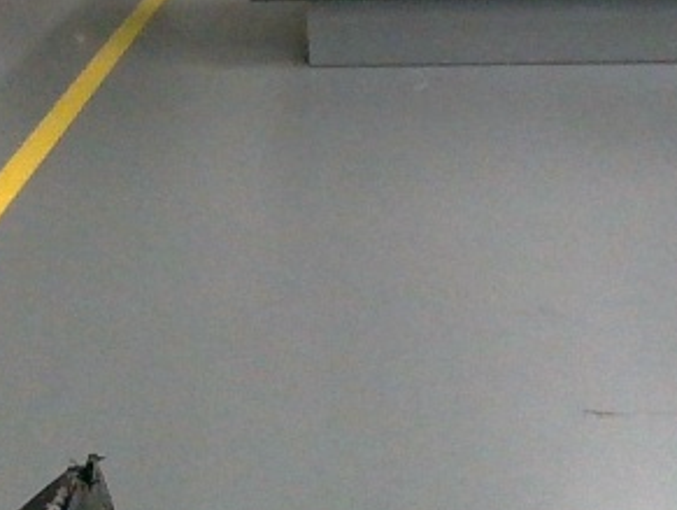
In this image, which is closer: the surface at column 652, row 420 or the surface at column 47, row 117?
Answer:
The surface at column 652, row 420 sits closer.
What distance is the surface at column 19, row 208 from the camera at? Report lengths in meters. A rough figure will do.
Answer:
1.37 m or so.
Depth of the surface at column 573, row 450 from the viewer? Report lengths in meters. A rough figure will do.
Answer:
Somewhere near 0.89 m.
